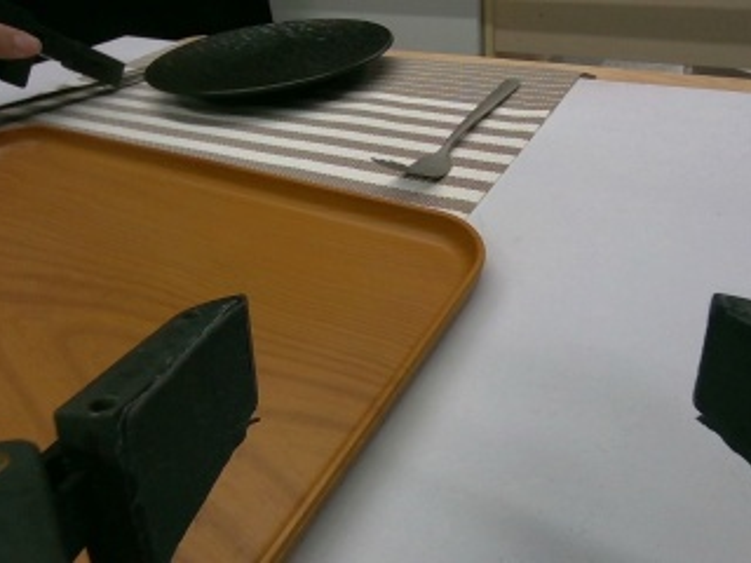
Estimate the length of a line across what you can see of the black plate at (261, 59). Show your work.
True span ≈ 20.1 cm
Edges: (145, 75), (390, 42)
Span in pixels = sqrt((390 - 145)^2 + (75 - 42)^2) = 247 px
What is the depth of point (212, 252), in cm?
23.7
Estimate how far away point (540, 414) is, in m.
0.161
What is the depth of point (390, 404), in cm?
15.6
